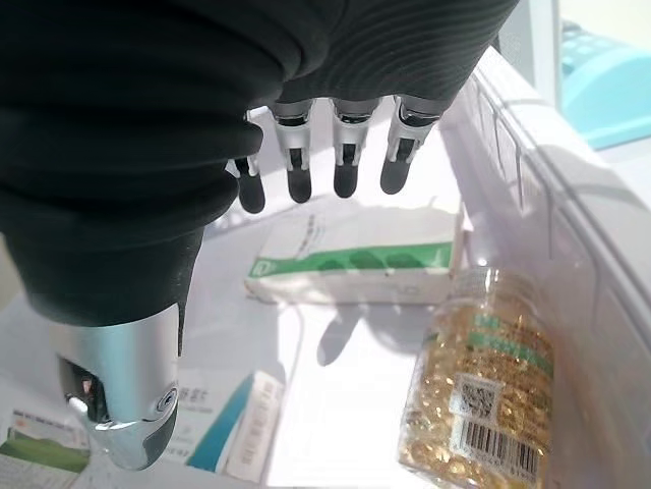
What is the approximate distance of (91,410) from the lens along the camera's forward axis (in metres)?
0.071

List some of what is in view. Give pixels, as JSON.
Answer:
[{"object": "green-and-white box", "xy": [357, 267]}]

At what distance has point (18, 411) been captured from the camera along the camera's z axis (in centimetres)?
27.2
